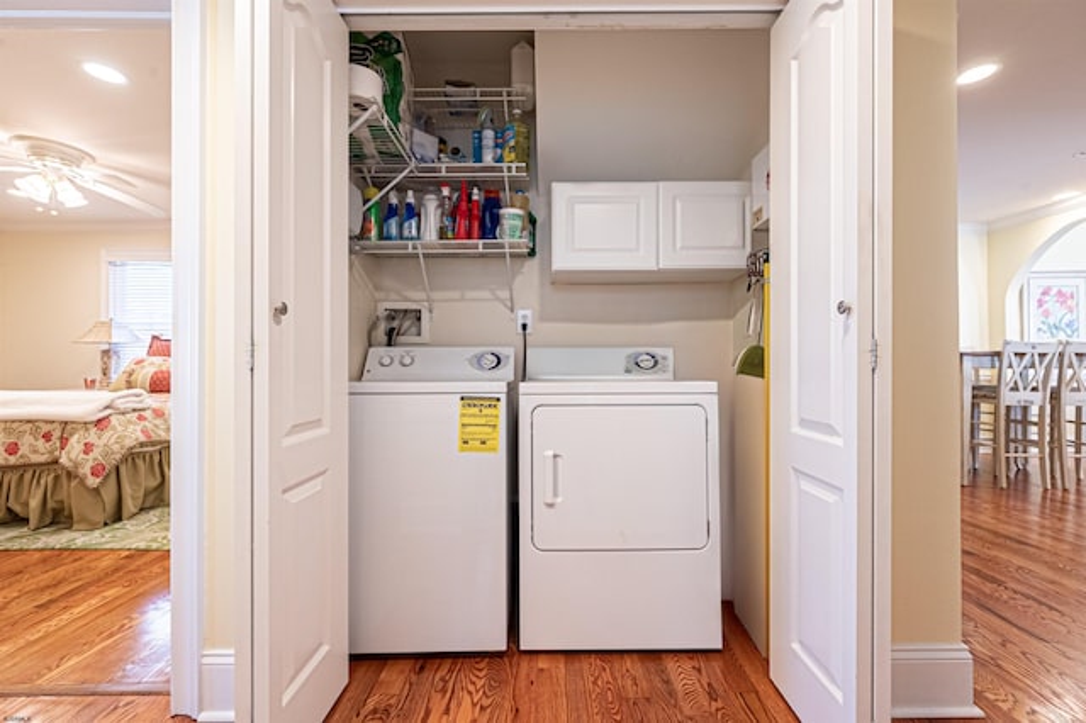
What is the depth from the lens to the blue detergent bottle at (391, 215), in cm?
208.0
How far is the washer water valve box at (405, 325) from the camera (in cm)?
228.3
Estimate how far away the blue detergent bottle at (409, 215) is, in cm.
208.6
